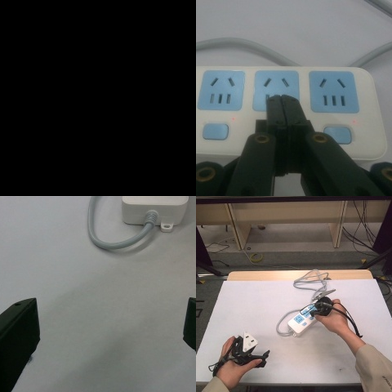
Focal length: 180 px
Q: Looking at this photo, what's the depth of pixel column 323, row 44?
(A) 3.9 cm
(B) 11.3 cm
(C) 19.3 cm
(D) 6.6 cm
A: (C)
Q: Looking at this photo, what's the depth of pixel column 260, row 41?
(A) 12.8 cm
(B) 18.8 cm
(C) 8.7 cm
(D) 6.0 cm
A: (B)
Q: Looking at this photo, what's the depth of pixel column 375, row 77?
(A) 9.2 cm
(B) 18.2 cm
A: (B)
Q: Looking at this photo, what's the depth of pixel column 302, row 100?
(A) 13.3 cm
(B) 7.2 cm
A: (A)
